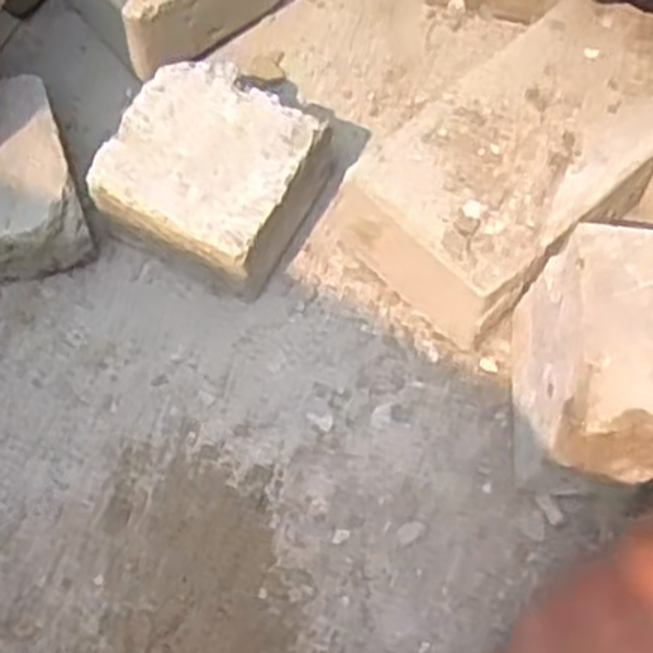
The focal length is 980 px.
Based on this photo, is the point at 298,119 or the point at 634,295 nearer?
the point at 634,295

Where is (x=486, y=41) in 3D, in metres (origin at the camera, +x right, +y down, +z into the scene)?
(0.103, -0.184, 0.650)

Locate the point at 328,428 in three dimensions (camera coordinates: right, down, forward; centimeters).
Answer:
(0.1, 5.7, 54.1)

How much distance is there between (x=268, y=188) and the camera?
52.8 centimetres

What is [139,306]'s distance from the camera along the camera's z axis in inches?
22.61

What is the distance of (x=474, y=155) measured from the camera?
0.529 metres

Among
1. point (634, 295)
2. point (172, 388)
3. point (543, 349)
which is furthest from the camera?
point (172, 388)

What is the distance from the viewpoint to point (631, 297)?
0.450 m

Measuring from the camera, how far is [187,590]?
19.92 inches

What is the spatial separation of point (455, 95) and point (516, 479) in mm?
212

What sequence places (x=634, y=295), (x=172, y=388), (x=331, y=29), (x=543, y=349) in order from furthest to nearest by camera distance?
(x=331, y=29) → (x=172, y=388) → (x=543, y=349) → (x=634, y=295)

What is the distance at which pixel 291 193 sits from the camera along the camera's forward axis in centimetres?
53.2

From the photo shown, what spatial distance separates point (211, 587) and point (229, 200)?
20.7 cm

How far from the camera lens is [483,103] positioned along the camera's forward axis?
0.548m

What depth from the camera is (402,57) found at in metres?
0.640

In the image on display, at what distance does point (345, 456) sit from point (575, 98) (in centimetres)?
23.3

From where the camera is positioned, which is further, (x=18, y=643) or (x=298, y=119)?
(x=298, y=119)

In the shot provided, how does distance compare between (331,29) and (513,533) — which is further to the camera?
(331,29)

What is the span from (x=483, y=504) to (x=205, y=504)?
15.0cm

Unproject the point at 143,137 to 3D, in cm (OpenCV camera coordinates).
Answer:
(-10.2, -10.4, 54.3)

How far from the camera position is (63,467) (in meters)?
0.534

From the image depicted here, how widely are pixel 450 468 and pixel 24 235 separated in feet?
0.859

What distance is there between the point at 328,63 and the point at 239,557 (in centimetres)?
32.2
